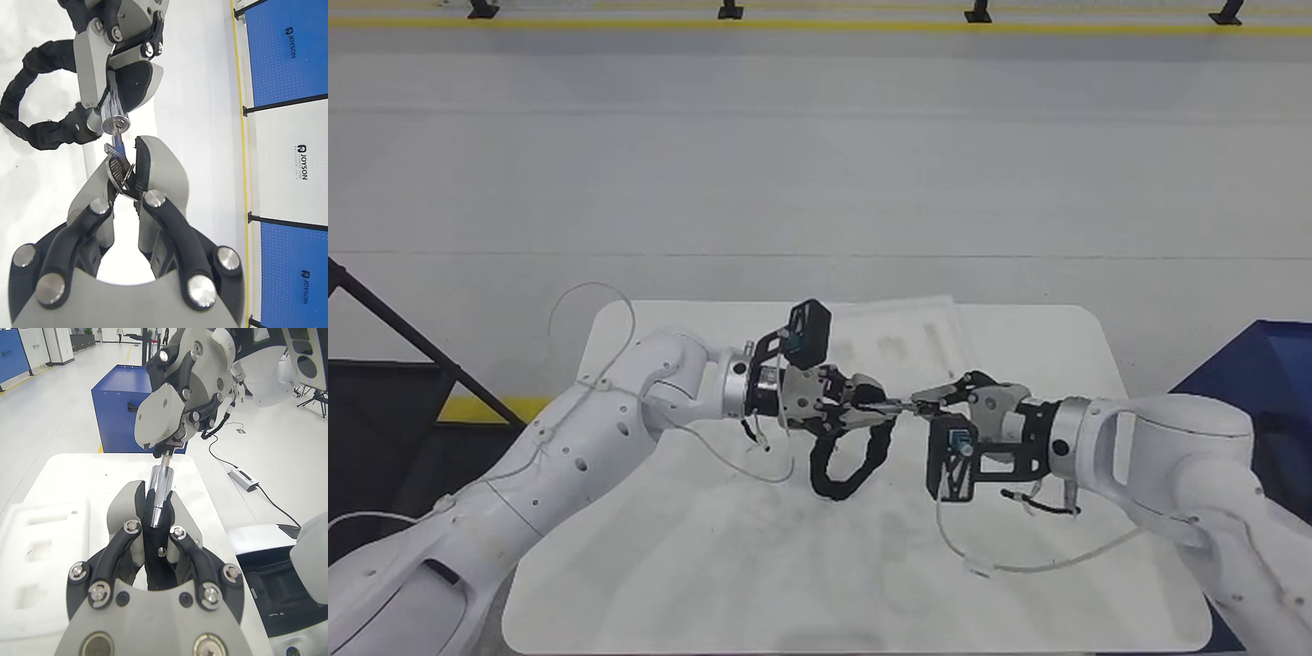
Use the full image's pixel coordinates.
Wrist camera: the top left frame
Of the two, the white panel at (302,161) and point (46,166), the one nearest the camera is point (46,166).
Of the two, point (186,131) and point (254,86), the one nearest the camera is point (186,131).
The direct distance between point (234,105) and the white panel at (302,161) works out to 1.2 metres.
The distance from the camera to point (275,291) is 3.0 metres.
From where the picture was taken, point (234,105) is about 2.7 metres away.
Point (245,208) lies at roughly 2.9 metres from the camera.
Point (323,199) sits 2.7 metres from the camera.
